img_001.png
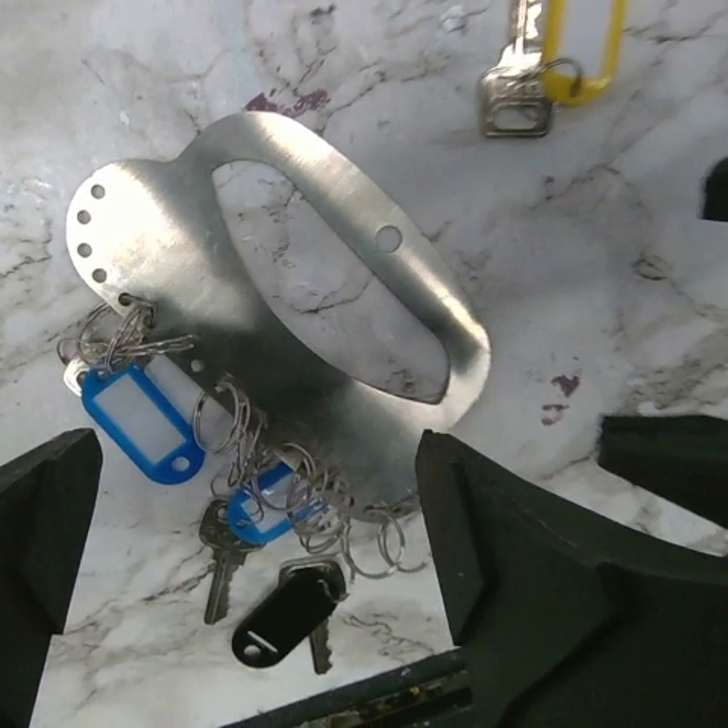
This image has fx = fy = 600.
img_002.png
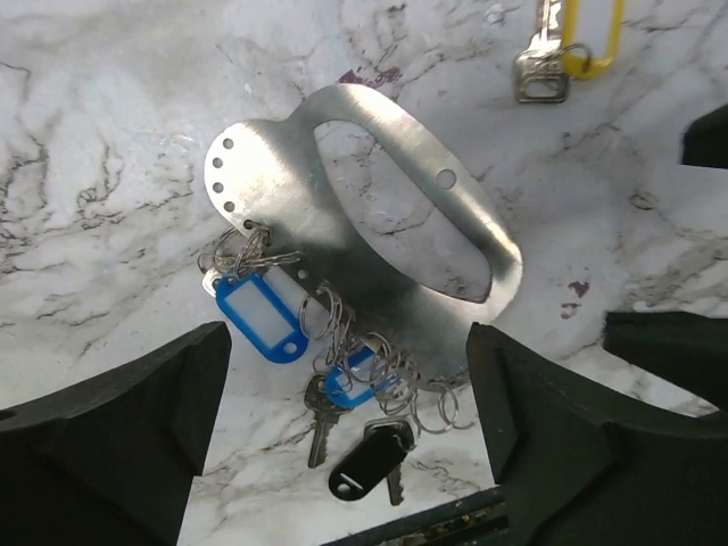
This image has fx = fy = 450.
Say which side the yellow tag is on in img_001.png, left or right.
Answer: right
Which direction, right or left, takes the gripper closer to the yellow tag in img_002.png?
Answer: right
